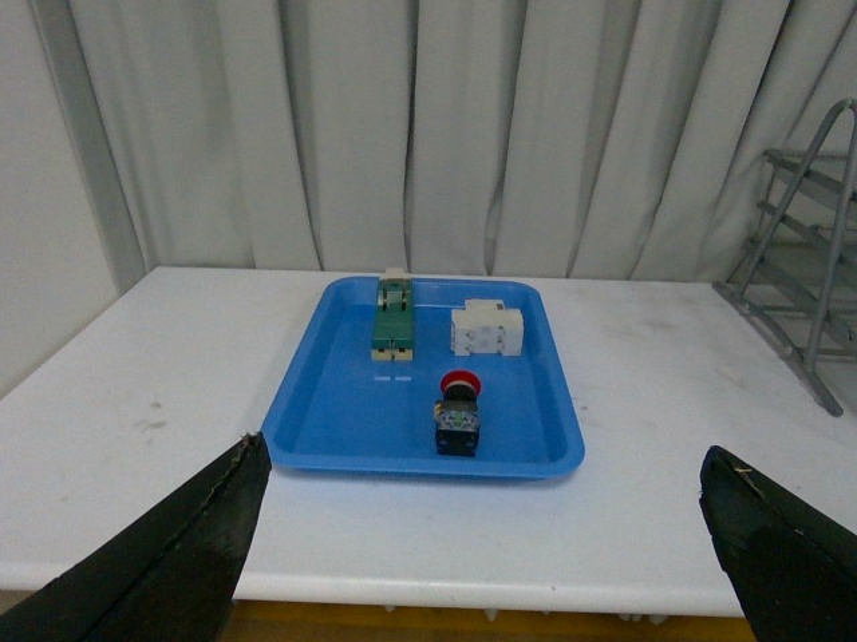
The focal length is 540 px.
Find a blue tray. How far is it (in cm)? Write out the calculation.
Pixel: (350, 411)
Opposite edges: (288, 371), (564, 382)
Size in the image = sqrt((564 - 288)^2 + (382 - 371)^2) = 276 px
Real size: about 25.9 cm
Depth = focal length * real size / size in the image = 540 * 25.9 / 276 = 50.7 cm
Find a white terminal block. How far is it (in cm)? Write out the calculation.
Pixel: (486, 328)
Opposite edges: (451, 327), (522, 327)
Size in the image = 522 - 451 = 71 px
Real size: about 7.6 cm
Depth = focal length * real size / size in the image = 540 * 7.6 / 71 = 57.8 cm
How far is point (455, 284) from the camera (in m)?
0.673
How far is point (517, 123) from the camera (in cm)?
60.3
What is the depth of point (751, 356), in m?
0.595
